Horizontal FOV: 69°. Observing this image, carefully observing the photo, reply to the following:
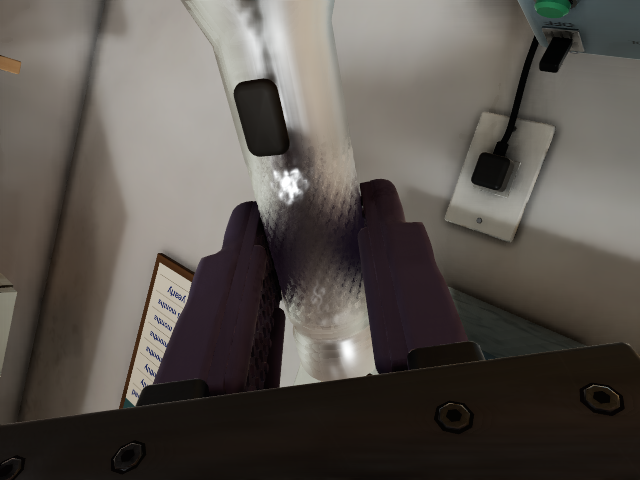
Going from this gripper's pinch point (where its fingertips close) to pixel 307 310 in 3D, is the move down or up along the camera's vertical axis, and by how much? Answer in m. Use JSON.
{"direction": "down", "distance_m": 0.025}

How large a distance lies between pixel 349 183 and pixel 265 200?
23 mm

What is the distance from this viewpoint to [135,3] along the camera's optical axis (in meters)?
0.827

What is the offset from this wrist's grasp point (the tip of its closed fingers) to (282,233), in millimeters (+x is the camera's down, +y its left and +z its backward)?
(2, 10, 26)

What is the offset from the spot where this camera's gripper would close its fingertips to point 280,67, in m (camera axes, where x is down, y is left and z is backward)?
(-0.035, 0.009, 0.048)

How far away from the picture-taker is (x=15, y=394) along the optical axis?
1.014m

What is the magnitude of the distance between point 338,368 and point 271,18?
101mm

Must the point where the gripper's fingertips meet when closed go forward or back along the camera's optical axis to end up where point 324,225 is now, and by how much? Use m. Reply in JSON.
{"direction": "back", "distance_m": 0.029}

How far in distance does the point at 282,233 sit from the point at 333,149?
27 mm

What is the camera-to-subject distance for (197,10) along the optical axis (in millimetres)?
103

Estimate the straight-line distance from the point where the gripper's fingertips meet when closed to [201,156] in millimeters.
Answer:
605

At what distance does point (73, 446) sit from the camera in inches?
2.60

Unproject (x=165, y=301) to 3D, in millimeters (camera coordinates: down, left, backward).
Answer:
(97, 245, -740)

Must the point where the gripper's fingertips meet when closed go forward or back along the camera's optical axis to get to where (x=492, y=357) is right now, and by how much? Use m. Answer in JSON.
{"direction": "forward", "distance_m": 0.151}

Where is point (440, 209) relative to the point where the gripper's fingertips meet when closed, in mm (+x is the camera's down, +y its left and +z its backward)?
(-29, -129, -346)

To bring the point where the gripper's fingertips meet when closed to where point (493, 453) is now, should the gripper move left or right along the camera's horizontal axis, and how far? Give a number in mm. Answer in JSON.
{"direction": "right", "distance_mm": 20}

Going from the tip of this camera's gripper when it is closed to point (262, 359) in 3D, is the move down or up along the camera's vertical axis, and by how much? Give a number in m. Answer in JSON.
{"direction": "down", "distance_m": 0.033}

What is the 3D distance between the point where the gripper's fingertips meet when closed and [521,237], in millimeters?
357

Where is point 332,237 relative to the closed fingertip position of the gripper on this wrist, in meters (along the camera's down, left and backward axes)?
(0.003, -0.004, 0.027)

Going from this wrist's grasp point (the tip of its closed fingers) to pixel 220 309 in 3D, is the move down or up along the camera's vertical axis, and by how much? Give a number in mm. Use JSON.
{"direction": "down", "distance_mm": 19}
